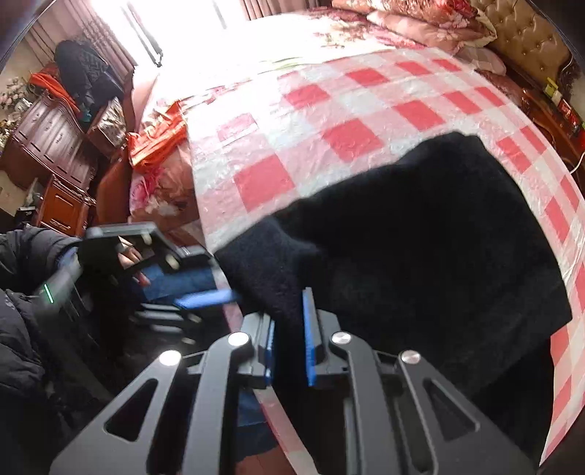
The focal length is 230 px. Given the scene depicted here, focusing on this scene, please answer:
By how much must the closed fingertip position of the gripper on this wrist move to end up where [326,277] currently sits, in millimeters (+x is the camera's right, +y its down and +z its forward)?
(26, -8, 45)

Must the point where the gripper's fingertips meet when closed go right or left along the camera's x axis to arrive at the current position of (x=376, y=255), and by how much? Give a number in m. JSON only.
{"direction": "right", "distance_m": 0.066}

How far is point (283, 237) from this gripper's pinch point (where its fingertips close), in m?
0.061

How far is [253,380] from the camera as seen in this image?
2.69 inches

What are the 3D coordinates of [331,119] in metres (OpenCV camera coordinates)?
(0.050, -0.155, 0.255)

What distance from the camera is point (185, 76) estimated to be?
86.8cm

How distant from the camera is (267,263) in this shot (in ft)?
0.538

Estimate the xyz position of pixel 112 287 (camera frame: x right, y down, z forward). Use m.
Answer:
(-0.149, 0.038, 0.140)

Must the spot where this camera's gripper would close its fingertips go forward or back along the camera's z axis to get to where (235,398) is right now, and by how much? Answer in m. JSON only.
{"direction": "back", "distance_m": 0.070}

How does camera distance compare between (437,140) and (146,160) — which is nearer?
(437,140)

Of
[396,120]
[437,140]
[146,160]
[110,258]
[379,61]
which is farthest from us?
[146,160]

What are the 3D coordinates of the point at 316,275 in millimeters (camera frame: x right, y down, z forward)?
(19, 26, 170)

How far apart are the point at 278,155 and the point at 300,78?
18.6cm

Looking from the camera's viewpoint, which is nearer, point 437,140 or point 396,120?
point 437,140

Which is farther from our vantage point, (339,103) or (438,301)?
(339,103)

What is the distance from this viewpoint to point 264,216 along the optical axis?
0.737ft

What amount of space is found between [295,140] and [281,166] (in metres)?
0.042

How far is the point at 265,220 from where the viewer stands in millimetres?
189

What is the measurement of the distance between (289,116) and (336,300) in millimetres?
241

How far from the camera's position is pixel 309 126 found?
10.11 inches

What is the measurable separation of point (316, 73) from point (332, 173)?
0.747 feet

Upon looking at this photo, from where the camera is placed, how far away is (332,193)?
7.13 inches

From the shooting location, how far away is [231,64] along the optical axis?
80.3 centimetres

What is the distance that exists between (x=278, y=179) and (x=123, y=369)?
234 mm

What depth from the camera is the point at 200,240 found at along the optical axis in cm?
68.7

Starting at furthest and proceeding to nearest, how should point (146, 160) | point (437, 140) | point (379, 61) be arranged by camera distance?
point (146, 160), point (379, 61), point (437, 140)

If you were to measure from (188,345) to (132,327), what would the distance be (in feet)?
0.182
